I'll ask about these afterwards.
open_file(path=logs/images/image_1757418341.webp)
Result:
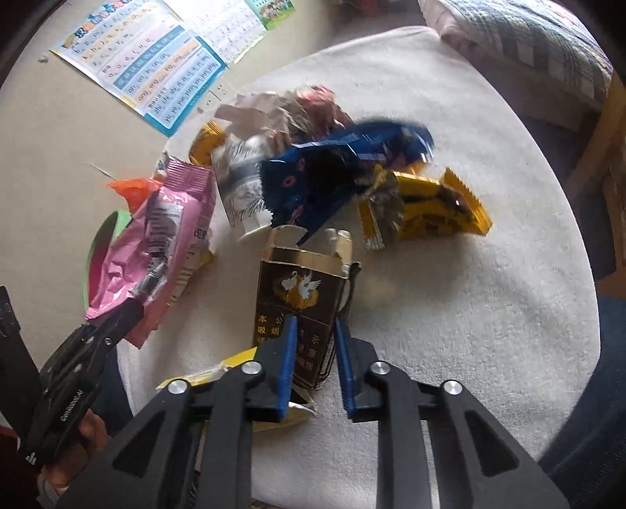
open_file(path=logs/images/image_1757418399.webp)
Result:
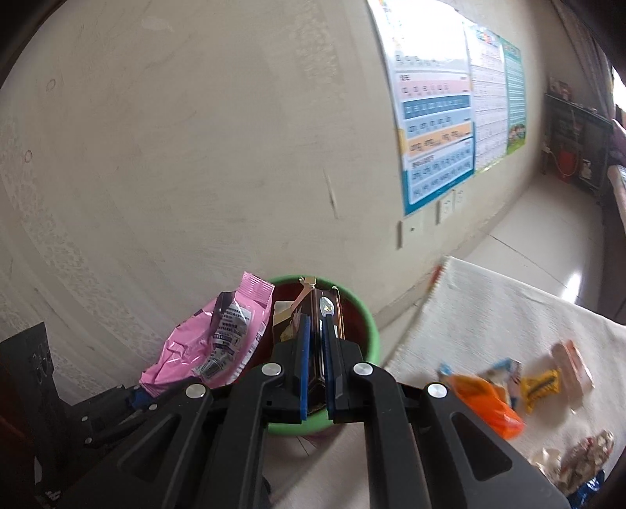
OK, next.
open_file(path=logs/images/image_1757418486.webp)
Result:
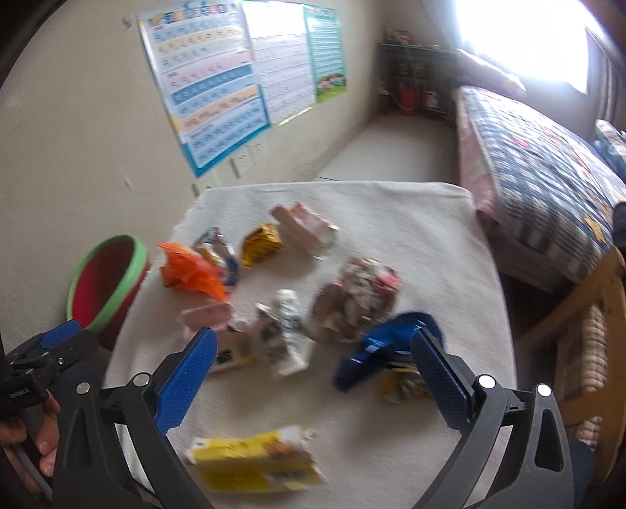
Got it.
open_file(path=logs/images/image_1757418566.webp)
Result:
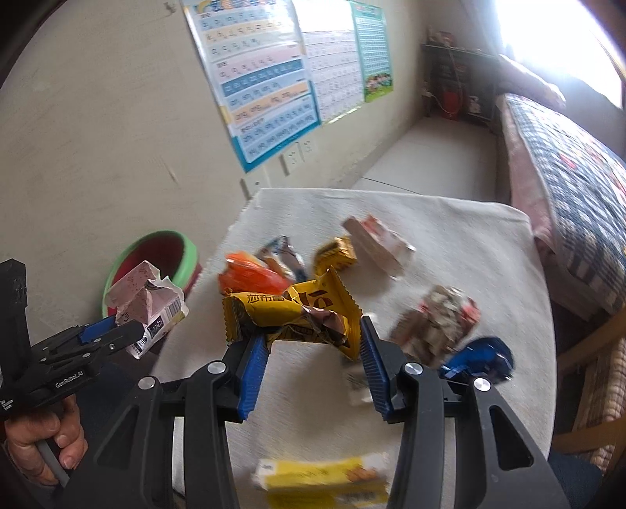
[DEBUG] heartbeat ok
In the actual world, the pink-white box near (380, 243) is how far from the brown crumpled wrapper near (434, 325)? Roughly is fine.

128 millimeters

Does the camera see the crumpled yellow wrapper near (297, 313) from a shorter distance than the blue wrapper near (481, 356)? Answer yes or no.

Yes

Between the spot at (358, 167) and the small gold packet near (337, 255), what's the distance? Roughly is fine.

1031 millimeters

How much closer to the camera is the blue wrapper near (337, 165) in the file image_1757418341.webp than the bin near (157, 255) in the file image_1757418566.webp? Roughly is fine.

335 millimeters

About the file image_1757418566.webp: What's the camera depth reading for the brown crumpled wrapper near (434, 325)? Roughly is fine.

201 millimeters

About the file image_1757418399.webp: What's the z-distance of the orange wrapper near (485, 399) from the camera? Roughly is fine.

151 millimeters

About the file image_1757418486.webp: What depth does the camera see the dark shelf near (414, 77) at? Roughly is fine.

1580 millimeters

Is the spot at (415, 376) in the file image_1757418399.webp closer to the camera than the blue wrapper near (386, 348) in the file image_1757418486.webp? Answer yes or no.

No

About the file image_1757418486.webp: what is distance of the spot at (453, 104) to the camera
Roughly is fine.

1501 millimeters

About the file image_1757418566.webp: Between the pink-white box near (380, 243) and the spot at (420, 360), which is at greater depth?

The pink-white box near (380, 243)

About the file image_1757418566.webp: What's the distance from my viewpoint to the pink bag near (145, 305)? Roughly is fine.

172 millimeters

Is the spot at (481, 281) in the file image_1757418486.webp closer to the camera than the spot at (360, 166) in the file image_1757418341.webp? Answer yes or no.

No

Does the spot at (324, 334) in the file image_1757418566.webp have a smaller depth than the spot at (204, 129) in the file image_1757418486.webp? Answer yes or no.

Yes

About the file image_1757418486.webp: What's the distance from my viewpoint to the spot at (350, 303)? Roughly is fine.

218 millimeters

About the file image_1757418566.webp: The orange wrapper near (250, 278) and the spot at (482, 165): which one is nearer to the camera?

The orange wrapper near (250, 278)

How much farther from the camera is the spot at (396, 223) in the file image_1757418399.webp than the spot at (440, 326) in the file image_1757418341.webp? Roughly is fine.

460 millimeters

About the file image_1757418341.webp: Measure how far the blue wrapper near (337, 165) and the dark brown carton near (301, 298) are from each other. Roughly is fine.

72 millimeters

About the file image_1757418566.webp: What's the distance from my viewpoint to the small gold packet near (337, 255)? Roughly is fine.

294 millimeters

